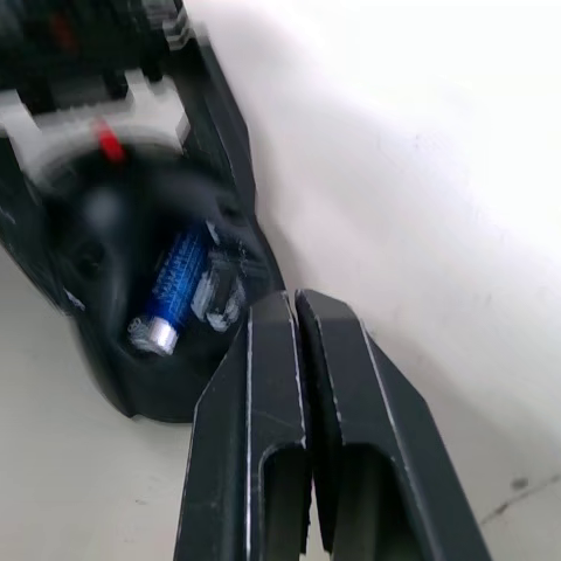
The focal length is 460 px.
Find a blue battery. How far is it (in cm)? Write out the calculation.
Location: (168, 304)
Edges: (152, 350), (198, 226)
Apparent size = √((198 - 152)² + (350 - 226)²) = 132 px
Real size ≈ 3.8 cm
Depth = focal length × real size / apparent size = 460 × 3.8 / 132 = 13.2 cm
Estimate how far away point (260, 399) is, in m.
0.063
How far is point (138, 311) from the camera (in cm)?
12.5
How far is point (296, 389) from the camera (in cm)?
6.4
